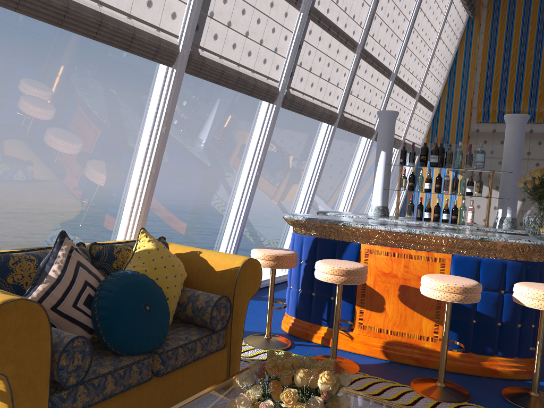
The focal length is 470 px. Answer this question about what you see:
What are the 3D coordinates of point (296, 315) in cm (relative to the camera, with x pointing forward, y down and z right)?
(418, 95, 13)

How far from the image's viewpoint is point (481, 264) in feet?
11.7

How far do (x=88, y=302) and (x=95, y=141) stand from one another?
21595mm

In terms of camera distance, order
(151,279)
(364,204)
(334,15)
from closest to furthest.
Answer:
(151,279), (334,15), (364,204)

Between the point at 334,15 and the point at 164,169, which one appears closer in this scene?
the point at 334,15

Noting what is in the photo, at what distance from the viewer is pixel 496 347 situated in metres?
3.57

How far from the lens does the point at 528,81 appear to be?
8995 millimetres

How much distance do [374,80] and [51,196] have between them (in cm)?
1873

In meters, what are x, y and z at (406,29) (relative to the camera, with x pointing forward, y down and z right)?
(7.24, -2.76, 1.91)

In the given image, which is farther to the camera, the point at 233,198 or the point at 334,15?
the point at 233,198

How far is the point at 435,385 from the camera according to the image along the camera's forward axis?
3217mm

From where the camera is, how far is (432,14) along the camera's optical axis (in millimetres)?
7898

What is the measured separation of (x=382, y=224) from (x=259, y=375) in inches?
89.6

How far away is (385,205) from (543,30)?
20.7 ft

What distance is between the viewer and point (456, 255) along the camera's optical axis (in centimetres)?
360

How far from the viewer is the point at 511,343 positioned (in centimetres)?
355

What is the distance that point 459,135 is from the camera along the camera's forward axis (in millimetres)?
9746

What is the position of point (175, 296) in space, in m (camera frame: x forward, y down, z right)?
(2.75, 0.51, -0.62)

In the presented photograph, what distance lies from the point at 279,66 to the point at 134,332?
10.8 ft

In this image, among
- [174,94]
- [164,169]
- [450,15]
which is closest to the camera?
[174,94]

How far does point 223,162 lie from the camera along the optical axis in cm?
2554

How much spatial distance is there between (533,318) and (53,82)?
22.4 meters

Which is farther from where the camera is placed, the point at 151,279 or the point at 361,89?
the point at 361,89
